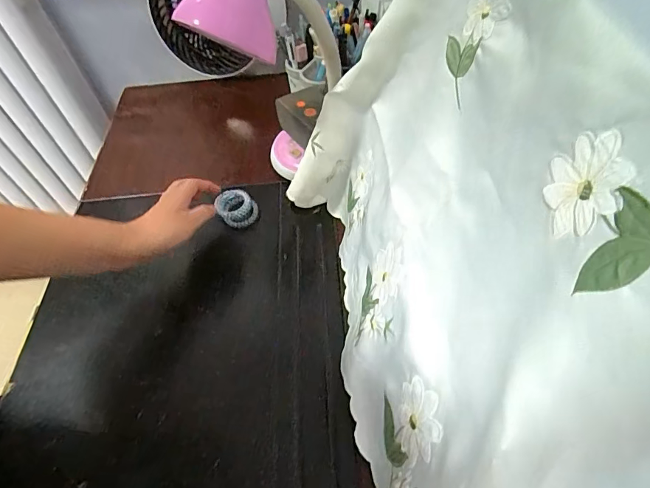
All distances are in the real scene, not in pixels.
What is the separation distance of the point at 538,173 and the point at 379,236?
0.200 m

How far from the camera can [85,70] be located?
1013 millimetres

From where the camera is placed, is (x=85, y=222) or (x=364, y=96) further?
(x=364, y=96)

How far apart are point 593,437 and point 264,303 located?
0.484 metres

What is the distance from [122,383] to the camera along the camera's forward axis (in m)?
0.550

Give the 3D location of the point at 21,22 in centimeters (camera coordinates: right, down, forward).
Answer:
(-59.7, -43.9, 86.2)

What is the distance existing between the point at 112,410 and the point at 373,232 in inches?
15.17

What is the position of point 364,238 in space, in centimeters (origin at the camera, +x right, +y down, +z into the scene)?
(4.7, -0.7, 48.7)

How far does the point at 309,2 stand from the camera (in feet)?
1.706

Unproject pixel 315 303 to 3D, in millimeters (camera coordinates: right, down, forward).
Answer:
(-12, 85, 618)

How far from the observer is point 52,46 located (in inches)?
37.12

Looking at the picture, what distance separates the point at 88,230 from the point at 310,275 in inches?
11.39

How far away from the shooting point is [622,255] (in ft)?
0.652

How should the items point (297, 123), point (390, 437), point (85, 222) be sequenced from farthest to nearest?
1. point (297, 123)
2. point (85, 222)
3. point (390, 437)

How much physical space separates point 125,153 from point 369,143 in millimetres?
879

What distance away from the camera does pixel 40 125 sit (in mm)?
1054

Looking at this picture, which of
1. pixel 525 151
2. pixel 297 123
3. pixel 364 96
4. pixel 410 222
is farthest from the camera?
pixel 297 123

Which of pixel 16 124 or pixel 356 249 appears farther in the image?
pixel 16 124

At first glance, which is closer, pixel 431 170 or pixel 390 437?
pixel 390 437

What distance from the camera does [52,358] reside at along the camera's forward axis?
21.06 inches

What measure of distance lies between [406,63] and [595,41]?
27.9 cm

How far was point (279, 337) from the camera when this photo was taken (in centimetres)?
60.5

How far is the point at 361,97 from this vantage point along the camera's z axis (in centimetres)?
52.9
